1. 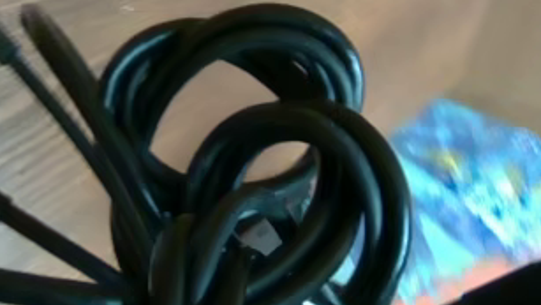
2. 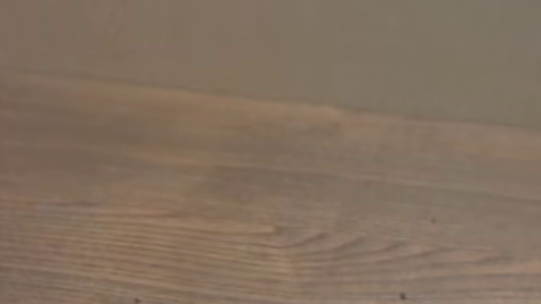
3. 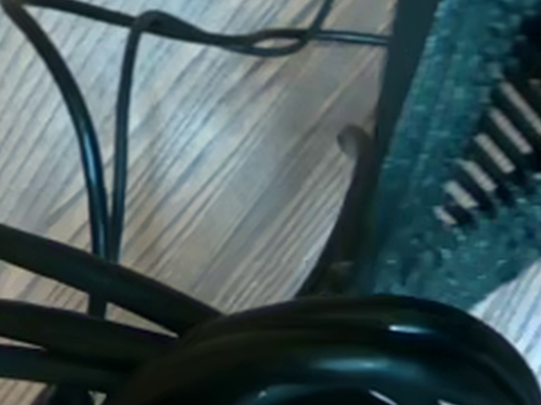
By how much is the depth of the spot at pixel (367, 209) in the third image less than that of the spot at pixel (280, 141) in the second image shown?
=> 425 millimetres
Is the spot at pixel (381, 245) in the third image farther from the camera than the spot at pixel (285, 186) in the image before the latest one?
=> no
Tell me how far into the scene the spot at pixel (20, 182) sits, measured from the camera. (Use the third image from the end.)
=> 309 millimetres
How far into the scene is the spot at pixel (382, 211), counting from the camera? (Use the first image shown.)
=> 112 millimetres
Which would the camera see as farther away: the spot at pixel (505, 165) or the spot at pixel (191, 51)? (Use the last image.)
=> the spot at pixel (191, 51)
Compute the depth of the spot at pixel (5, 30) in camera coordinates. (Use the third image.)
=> 329 millimetres
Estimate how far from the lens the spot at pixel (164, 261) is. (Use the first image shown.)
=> 84 millimetres
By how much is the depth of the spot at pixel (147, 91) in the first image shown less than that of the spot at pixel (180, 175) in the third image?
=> 223 millimetres
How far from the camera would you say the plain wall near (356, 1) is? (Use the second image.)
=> 572 millimetres
